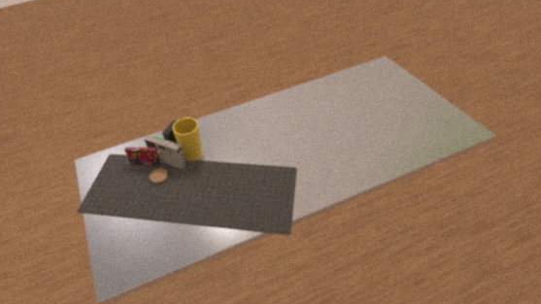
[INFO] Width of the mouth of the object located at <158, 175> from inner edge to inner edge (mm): 53
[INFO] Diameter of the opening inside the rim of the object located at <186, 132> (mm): 71
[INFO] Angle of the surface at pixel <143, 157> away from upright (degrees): 0
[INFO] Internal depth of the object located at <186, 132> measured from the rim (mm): 119
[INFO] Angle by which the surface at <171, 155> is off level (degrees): 90
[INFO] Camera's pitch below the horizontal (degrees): 46
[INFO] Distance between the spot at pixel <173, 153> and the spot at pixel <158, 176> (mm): 89
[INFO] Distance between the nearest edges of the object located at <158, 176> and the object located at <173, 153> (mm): 31
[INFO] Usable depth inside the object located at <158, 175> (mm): 8
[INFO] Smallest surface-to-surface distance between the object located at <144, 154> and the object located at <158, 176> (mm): 22
